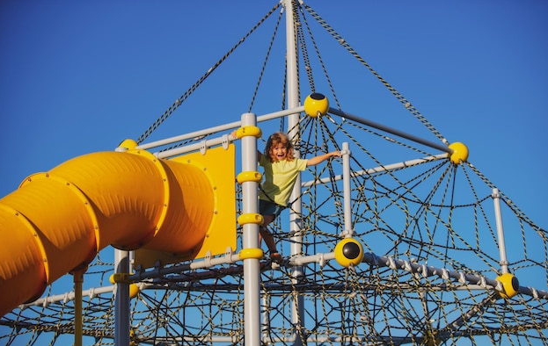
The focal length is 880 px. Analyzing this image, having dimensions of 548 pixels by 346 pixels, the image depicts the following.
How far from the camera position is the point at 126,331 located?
844 centimetres

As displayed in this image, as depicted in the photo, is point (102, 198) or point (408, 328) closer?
point (102, 198)

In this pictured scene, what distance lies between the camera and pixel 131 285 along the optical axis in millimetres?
10280

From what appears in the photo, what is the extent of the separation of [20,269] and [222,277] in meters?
2.33

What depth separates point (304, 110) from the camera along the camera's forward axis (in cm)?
823

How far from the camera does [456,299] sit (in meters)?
10.3

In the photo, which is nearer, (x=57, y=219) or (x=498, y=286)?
(x=57, y=219)

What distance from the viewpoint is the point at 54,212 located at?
6655mm

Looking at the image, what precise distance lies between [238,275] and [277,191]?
0.95m

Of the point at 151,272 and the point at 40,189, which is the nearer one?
the point at 40,189

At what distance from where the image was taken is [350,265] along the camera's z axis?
302 inches

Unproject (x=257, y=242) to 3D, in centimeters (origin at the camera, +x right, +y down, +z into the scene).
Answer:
(-14, 58, 731)

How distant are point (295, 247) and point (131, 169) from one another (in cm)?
360

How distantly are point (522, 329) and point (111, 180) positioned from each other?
7.10m

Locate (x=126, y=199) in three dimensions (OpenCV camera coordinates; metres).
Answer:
(-1.20, 0.22, 7.20)

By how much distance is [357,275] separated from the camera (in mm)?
8204

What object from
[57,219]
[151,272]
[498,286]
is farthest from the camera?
[498,286]

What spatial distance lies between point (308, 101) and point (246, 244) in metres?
1.69

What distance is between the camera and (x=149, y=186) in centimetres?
737

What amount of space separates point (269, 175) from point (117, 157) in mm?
1415

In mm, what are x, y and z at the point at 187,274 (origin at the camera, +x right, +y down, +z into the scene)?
(-811, 956, 8312)

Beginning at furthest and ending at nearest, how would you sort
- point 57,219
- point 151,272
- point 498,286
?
1. point 498,286
2. point 151,272
3. point 57,219

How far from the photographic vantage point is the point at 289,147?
8031mm
